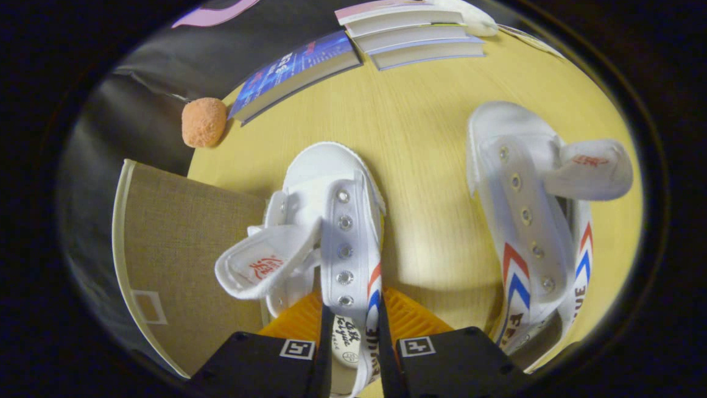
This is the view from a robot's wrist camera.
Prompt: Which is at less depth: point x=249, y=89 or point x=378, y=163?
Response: Point x=378, y=163.

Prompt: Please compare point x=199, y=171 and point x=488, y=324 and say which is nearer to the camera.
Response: Point x=488, y=324.

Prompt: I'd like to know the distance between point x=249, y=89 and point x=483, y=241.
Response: Approximately 45.7 cm.

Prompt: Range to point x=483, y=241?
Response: Approximately 13.3 cm.

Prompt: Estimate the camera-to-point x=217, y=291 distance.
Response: Approximately 14.9 cm.

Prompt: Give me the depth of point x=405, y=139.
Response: Approximately 18.2 cm.

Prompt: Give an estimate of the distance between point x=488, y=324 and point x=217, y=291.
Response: Approximately 26.3 cm.

